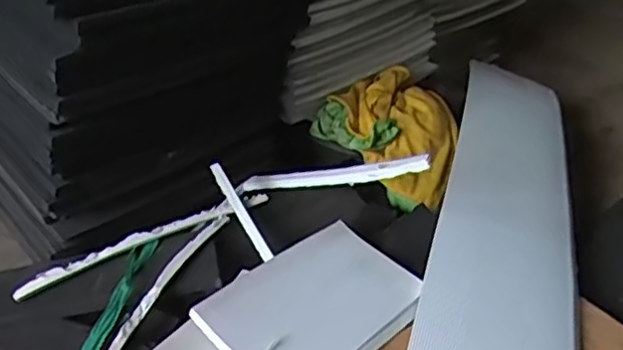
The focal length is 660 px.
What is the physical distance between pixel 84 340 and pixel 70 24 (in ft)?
0.997

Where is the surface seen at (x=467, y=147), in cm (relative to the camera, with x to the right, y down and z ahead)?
(20.3, -3.6, 86.2)

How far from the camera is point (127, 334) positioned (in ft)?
2.062

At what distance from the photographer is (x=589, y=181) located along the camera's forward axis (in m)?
1.154

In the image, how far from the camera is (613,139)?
3.784 ft

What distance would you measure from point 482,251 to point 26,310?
0.486m

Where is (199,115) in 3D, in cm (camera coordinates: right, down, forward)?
(-12.6, -6.7, 74.4)

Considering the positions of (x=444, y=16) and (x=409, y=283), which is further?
(x=444, y=16)

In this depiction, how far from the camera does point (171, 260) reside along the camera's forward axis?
0.701m

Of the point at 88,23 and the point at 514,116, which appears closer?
the point at 88,23

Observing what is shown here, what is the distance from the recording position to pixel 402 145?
876mm

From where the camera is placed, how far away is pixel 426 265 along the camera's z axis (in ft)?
2.391

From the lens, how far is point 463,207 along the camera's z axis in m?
0.781

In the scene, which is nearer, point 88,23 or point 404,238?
point 88,23

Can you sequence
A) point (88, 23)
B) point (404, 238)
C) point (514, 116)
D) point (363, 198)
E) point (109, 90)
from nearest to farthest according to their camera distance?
point (88, 23) < point (109, 90) < point (404, 238) < point (363, 198) < point (514, 116)

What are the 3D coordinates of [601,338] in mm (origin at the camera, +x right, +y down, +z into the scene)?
(299, 169, 681)

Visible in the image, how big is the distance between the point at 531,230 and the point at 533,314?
0.439ft

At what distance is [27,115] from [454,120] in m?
0.571

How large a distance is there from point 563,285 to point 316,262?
0.880 feet

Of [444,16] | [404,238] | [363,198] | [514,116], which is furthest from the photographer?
[444,16]

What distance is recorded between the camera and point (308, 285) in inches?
27.45

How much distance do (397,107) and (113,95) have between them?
409 mm

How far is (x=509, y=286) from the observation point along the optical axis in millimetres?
705
